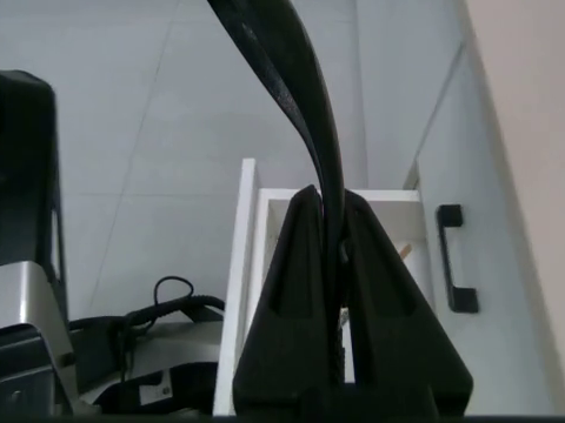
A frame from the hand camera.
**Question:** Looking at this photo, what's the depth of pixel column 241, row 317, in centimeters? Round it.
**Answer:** around 44cm

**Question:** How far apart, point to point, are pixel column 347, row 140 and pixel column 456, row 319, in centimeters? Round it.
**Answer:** around 88cm

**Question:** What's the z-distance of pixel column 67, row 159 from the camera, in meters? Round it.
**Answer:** around 1.29m

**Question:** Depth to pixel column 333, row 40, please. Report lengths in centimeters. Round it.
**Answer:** around 140cm

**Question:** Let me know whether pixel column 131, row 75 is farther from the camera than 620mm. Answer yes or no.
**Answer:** yes

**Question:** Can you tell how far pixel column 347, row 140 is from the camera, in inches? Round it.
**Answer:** around 47in

